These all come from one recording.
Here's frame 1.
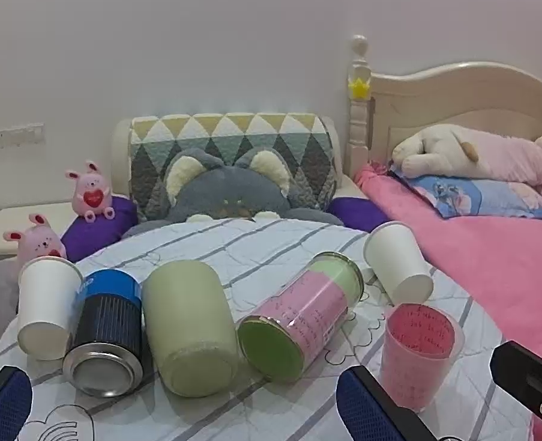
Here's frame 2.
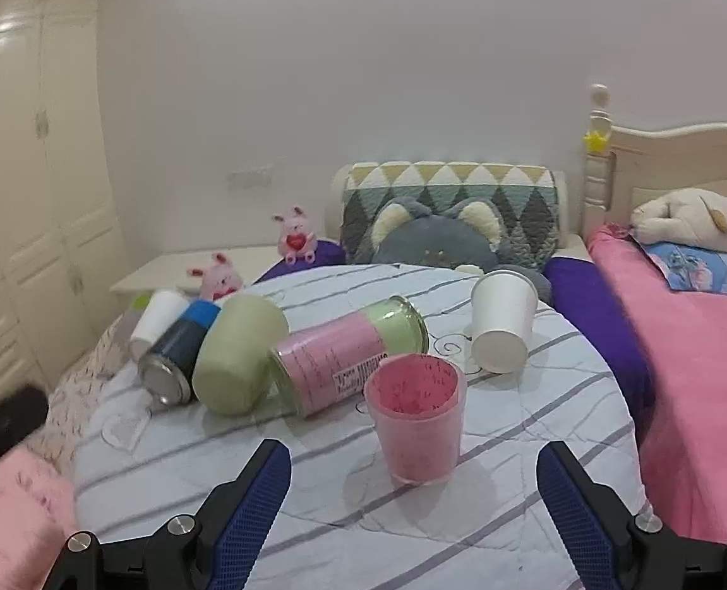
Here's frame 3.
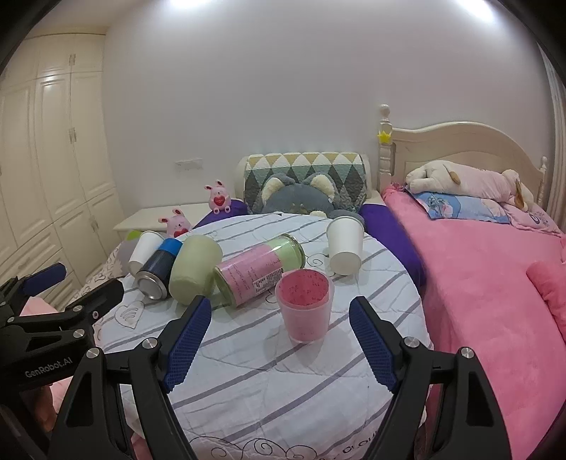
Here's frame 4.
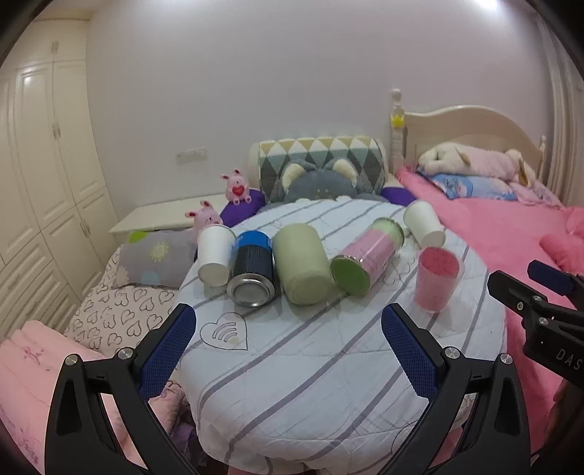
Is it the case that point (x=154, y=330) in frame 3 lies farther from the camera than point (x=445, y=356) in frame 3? yes
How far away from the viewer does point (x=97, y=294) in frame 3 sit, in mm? 98
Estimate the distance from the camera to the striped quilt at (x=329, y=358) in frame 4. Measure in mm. 218
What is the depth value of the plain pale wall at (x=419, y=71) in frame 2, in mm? 1119
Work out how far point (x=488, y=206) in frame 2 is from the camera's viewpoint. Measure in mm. 1009
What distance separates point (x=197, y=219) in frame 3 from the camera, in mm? 1283
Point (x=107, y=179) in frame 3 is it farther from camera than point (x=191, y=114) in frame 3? yes
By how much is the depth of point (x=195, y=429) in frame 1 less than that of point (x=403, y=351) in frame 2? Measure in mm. 95
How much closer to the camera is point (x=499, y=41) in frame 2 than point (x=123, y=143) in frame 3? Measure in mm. 373
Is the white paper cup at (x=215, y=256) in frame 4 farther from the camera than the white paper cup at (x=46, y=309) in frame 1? yes
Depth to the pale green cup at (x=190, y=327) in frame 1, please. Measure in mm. 257
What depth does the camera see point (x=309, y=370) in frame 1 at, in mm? 301
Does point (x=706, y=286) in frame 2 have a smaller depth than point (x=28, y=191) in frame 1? yes
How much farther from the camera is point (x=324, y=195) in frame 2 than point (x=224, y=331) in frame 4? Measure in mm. 1168
